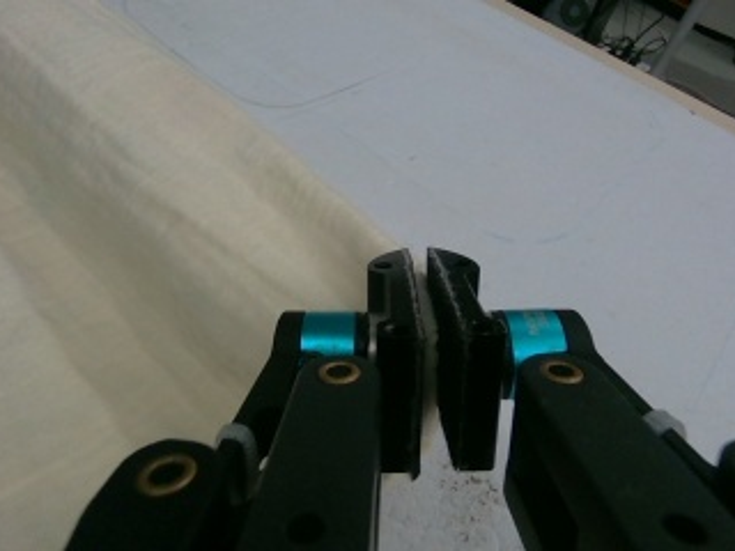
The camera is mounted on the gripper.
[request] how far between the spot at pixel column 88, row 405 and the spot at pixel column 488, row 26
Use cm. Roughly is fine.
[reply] 33
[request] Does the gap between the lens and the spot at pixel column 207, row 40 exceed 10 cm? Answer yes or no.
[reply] yes
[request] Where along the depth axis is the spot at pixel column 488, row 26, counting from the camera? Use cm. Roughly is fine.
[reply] 34
